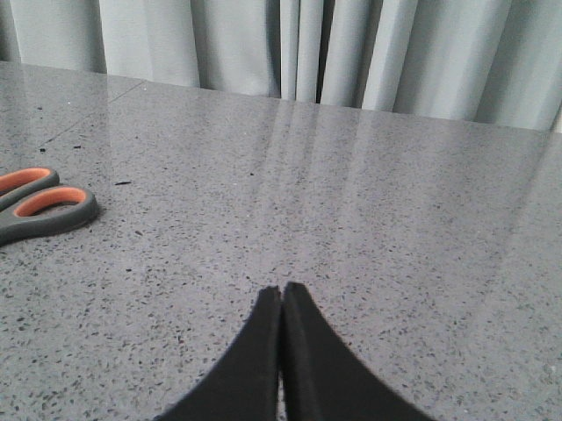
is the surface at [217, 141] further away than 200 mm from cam Yes.
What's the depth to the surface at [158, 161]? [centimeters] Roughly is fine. 37 cm.
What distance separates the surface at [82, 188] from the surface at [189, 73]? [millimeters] 355 mm.
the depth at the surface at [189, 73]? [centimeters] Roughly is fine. 60 cm.
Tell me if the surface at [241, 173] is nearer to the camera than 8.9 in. No.
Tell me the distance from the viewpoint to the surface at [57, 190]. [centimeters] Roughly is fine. 28 cm.
